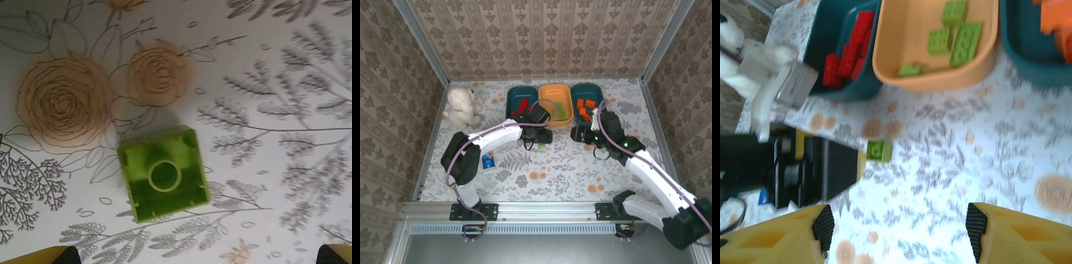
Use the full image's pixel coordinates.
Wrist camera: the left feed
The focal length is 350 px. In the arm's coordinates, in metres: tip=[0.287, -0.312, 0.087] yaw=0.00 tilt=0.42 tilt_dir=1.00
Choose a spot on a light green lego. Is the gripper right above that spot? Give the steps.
Light green lego: pixel (162, 173)
Going straight down, the gripper lands at: (169, 207)
Error right in the image ≈ -0.002 m
Error up in the image ≈ 0.014 m
Image right, in the arm's axes = (cos(yaw), sin(yaw)) = (cos(0.00), sin(0.00)) = (1.000, 0.000)
Image up, in the arm's axes = (-sin(yaw), cos(yaw)) = (0.000, 1.000)
Move = error right * image right + error up * image up = -0.002 * (1.000, 0.000) + 0.014 * (0.000, 1.000) = (-0.002, 0.014) m
Goal = tip + move = (0.287, -0.312) + (-0.002, 0.014) = (0.285, -0.298) m
Length of the move = sqrt((-0.002)^2 + 0.014^2) = 0.014 m
Lined up (within 0.02 m)? 0.014 < 0.02, so yes
